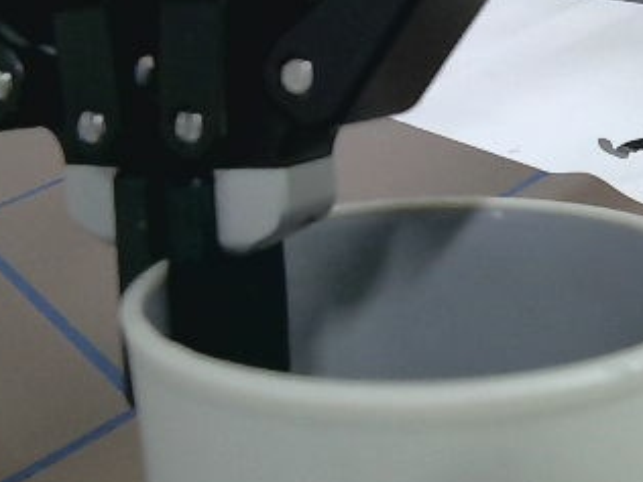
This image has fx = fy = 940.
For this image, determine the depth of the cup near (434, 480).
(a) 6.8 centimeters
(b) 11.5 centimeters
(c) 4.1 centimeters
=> b
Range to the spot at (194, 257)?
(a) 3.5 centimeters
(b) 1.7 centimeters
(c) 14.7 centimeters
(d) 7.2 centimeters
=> c
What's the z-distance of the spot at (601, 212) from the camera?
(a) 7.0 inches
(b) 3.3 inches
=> a
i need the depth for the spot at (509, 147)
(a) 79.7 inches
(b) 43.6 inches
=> b
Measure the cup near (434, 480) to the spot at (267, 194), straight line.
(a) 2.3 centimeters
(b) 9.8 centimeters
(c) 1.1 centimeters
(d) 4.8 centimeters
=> d
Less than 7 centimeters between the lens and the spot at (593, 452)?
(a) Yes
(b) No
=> b
